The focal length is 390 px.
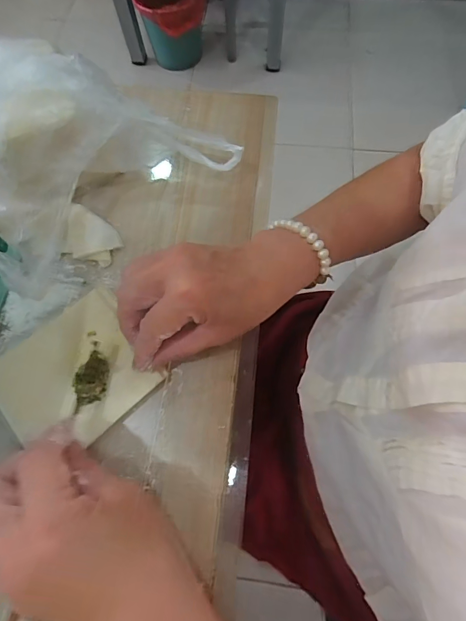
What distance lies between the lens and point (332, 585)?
0.40 meters

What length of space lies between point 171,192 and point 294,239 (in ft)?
0.44

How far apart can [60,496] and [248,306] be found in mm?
145

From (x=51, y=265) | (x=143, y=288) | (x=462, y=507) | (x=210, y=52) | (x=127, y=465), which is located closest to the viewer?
(x=462, y=507)

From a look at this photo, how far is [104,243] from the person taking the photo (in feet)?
1.07

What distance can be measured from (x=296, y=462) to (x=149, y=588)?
0.25 metres

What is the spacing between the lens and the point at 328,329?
40.2cm

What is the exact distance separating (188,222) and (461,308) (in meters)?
0.22

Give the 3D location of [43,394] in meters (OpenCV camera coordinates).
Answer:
(-0.139, 0.058, 0.292)

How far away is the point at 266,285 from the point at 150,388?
11.5cm

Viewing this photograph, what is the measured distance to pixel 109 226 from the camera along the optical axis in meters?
0.33

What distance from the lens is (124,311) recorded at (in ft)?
0.87

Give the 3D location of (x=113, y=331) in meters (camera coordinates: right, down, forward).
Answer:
(-0.094, 0.014, 0.305)

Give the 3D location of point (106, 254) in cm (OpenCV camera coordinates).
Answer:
(-11.0, -5.1, 32.8)

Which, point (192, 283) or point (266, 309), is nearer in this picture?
point (192, 283)

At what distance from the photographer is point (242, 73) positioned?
1358mm

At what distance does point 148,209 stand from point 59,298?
0.11m

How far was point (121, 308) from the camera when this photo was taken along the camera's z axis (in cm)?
26.4

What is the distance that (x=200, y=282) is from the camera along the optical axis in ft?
0.80

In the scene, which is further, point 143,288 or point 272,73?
point 272,73

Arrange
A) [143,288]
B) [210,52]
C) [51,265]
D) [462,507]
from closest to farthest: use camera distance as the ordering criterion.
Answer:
[462,507] → [143,288] → [51,265] → [210,52]

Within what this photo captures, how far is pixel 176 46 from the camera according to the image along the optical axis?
49.52 inches

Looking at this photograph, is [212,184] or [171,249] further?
[212,184]
